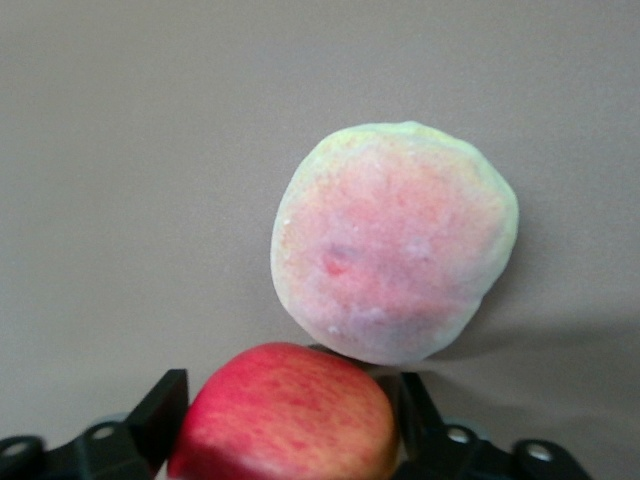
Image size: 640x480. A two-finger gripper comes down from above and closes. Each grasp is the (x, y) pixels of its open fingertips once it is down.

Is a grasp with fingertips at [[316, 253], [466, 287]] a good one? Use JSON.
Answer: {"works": false, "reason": "too_narrow"}

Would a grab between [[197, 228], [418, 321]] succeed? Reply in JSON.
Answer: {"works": false, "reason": "finger_hits_object"}

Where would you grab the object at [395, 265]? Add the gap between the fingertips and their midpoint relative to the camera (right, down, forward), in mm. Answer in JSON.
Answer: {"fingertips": [[343, 373], [441, 114]], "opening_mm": 89, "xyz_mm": [22, 2, 124]}

